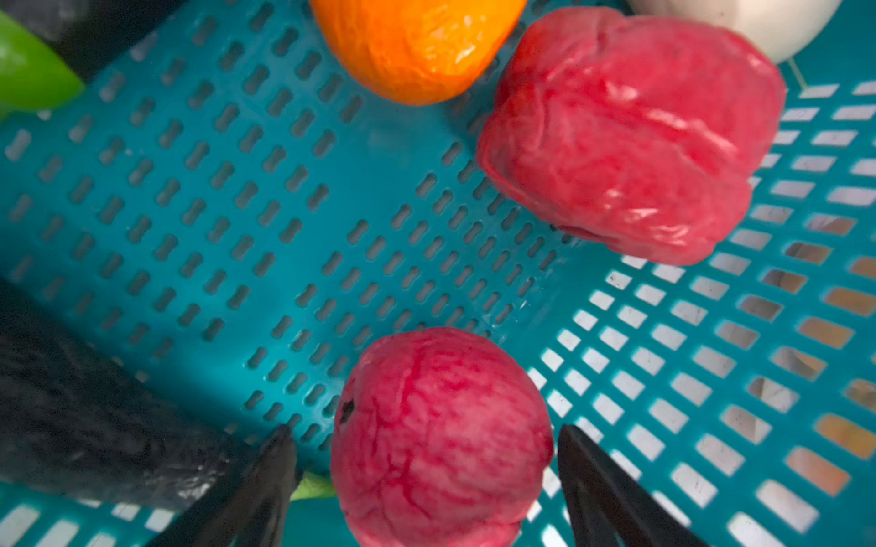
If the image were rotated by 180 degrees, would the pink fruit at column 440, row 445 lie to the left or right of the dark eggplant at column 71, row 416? left
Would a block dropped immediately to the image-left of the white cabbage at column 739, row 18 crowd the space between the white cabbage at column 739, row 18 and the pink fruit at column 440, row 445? yes
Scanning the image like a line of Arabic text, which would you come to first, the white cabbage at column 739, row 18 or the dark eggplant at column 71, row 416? the white cabbage
